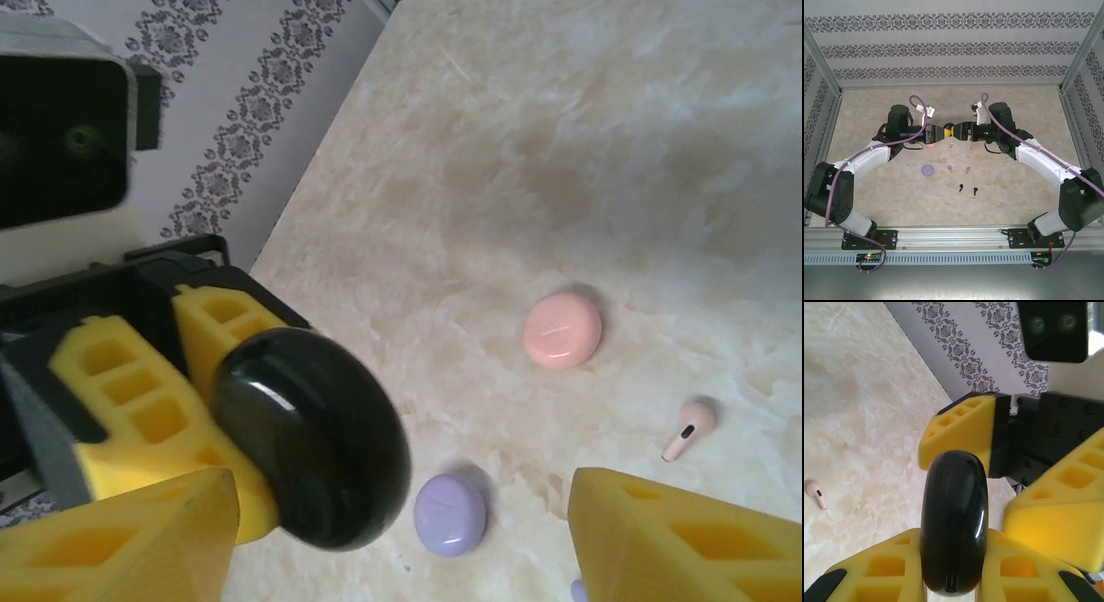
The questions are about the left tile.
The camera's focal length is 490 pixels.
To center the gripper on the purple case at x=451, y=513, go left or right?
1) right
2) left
1) right

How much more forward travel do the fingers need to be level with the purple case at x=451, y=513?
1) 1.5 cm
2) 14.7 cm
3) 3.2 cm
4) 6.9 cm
2) 14.7 cm

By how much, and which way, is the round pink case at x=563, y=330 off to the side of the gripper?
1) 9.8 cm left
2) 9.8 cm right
2) 9.8 cm right

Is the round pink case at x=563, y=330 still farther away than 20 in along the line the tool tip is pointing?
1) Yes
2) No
2) No

